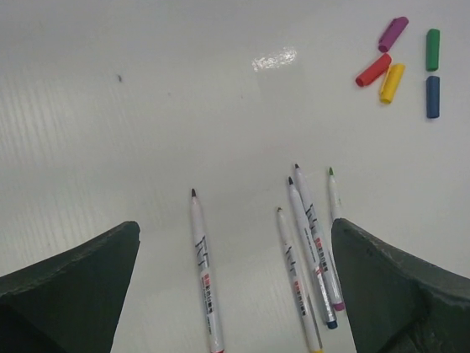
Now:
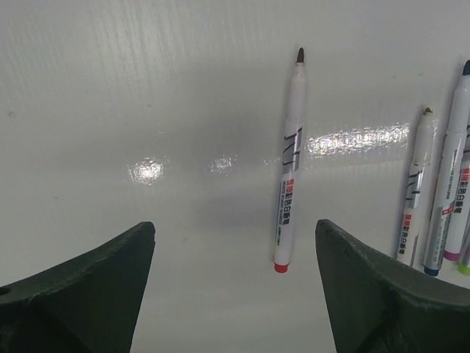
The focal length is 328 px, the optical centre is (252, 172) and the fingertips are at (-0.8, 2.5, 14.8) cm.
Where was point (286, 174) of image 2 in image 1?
[202, 271]
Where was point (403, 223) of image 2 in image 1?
[296, 289]
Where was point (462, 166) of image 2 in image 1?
[314, 237]
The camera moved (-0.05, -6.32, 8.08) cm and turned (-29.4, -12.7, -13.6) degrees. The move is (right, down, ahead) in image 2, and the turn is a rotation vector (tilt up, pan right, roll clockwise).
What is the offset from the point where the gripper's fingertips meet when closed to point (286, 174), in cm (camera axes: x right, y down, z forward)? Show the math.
Match in image 1: (202, 271)
Lens distortion: small
With the camera's turn undone = (202, 271) rotated by (29.4, 12.7, 13.6) degrees = (275, 94)
Disparity in y = 94 - 174 = -80 px
Pixels from centre = 94 - 172 = -78 px
Depth = (focal length · move down - pixels from centre · move ahead) / disparity = (328 · (-6.32) - (-78) · 8.08) / (-80) = (-2072.96 - (-630.24)) / (-80) = -1442.72 / (-80) = 18.0 cm
Right of the camera = (x - centre x) · depth / focal length = (286 - 252) · 18.0 / 328 = 1.9 cm
Down from the camera = (y - centre y) · depth / focal length = (174 - 172) · 18.0 / 328 = 0.1 cm
Offset = (right, down, depth) - fingertips = (1.9, 0.1, 18.0) - (-0.8, 2.5, 14.8) = (2.7, -2.4, 3.2) cm
Between the fingers? no
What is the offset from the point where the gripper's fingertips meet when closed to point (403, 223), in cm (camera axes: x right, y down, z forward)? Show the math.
Match in image 1: (296, 289)
Lens distortion: small
With the camera's turn undone = (296, 289) rotated by (29.4, 12.7, 13.6) degrees = (361, 134)
Disparity in y = 134 - 223 = -89 px
Pixels from centre = 134 - 172 = -38 px
Depth = (focal length · move down - pixels from centre · move ahead) / disparity = (328 · (-6.32) - (-38) · 8.08) / (-89) = (-2072.96 - (-307.04)) / (-89) = -1765.92 / (-89) = 19.8 cm
Right of the camera = (x - centre x) · depth / focal length = (403 - 252) · 19.8 / 328 = 9.1 cm
Down from the camera = (y - centre y) · depth / focal length = (223 - 172) · 19.8 / 328 = 3.1 cm
Offset = (right, down, depth) - fingertips = (9.1, 3.1, 19.8) - (-0.8, 2.5, 14.8) = (9.9, 0.6, 5.0) cm
Between the fingers? no
